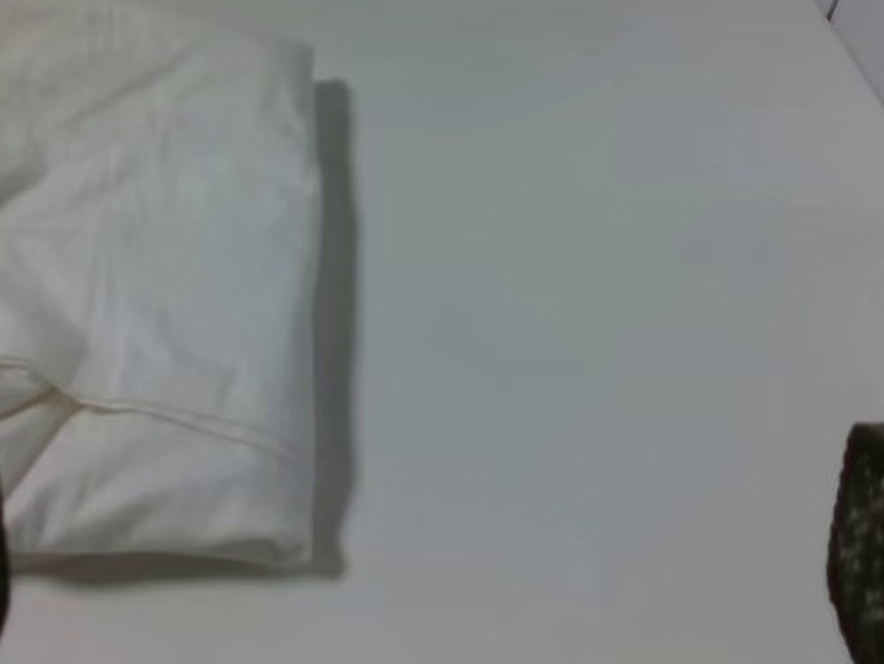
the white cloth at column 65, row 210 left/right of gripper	left
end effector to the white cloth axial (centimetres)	32
